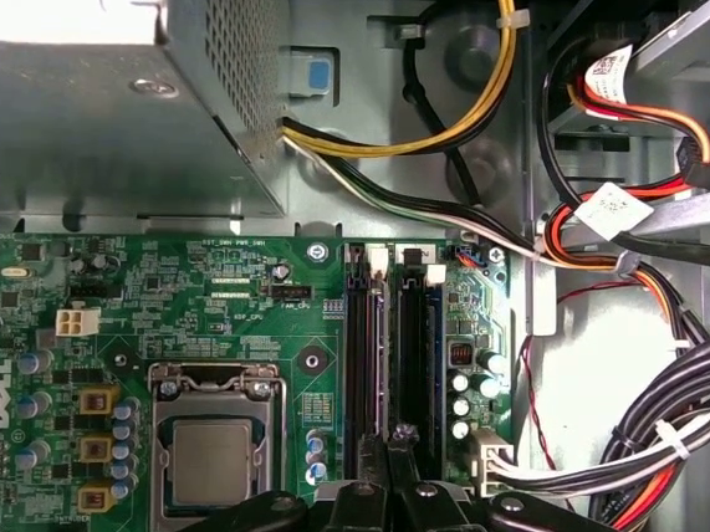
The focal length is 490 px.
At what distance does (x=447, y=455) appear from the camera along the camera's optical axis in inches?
7.43

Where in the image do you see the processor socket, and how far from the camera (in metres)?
(212, 449), 0.188 metres

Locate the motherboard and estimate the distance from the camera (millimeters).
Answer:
(148,293), 195 millimeters

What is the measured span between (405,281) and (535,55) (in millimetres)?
116

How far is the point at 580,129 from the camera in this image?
205mm

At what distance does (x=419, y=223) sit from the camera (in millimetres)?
207

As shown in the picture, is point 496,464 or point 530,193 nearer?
point 496,464

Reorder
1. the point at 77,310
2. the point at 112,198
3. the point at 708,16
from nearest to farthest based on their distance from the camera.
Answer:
the point at 708,16 < the point at 112,198 < the point at 77,310

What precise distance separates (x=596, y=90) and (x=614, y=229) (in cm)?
4.8

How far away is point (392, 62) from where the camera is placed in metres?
0.214

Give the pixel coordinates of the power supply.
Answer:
(86, 119)

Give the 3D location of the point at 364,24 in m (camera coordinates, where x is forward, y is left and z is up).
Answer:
(0.215, -0.004, 0.106)

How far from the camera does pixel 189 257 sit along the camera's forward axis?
19.7cm

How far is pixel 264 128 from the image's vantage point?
142mm

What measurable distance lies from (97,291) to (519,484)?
170mm

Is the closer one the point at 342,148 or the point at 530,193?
the point at 342,148

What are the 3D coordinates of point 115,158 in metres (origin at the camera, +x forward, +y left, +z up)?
(0.112, 0.055, 0.025)

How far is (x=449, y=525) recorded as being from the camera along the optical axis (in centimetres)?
8.6

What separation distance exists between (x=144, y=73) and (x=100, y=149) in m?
0.046

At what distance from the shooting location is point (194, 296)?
19.6 cm
